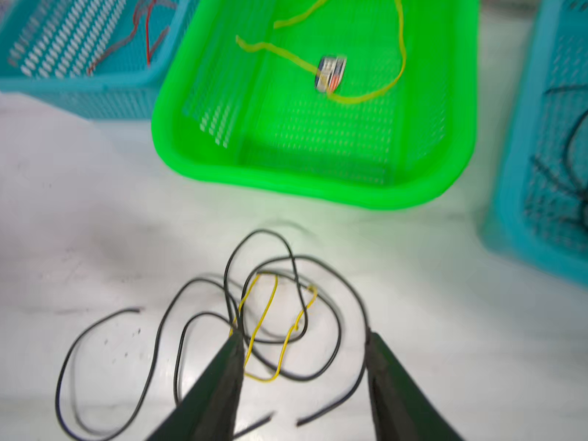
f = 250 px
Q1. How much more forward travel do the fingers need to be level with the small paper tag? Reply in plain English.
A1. In the pointing direction, the distance still to close between the jaws and the small paper tag is 306 mm.

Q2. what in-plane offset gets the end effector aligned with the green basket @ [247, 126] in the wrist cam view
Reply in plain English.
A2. To center the green basket on the tool axis, the gripper moves 75 mm left and 38 mm up.

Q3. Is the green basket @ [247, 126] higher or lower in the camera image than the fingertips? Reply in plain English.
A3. In the camera image, the green basket @ [247, 126] appears higher than the fingertips.

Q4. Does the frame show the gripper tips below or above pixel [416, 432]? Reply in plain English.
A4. In the frame, the gripper tips are above pixel [416, 432].

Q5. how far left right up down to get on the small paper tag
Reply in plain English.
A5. Lining the jaws up with the small paper tag requires a translation of 35 mm right and 103 mm up.

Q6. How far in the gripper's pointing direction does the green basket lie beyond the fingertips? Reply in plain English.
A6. For the fingertips to be even with the green basket, the arm must advance 262 mm.

